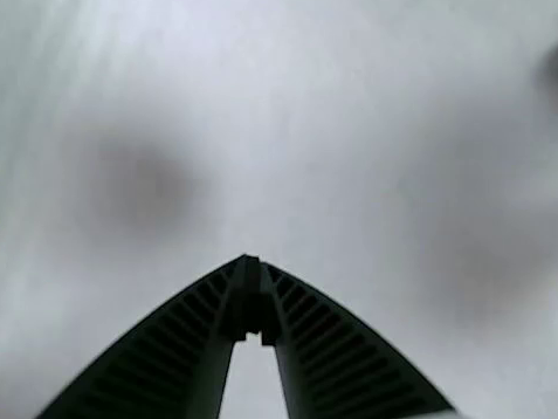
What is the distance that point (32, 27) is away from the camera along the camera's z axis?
0.509 feet

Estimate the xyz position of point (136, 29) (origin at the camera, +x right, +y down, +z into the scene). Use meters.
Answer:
(-0.042, -0.053, 0.157)

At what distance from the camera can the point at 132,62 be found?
0.157 m

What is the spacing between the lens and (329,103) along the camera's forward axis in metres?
0.161

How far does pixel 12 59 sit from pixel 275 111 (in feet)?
0.256

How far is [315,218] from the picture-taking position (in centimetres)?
16.1

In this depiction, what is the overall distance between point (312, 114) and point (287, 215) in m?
0.032

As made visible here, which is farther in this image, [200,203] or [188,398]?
[200,203]

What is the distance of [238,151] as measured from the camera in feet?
0.523

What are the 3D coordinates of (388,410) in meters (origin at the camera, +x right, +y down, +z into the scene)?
(0.018, 0.032, 0.085)

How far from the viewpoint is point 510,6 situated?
0.164m

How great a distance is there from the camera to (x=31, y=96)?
155 mm

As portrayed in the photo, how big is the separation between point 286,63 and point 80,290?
0.299 ft

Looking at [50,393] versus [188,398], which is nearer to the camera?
[188,398]

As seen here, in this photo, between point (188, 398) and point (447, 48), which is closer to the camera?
point (188, 398)

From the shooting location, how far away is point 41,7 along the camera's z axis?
155 mm

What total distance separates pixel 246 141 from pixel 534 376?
115 mm

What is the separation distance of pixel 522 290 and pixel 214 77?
11.6 cm

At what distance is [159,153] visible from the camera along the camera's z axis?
0.519 ft

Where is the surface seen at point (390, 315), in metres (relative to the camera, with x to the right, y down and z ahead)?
(0.034, 0.033, 0.163)

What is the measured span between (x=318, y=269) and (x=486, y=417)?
0.069 meters
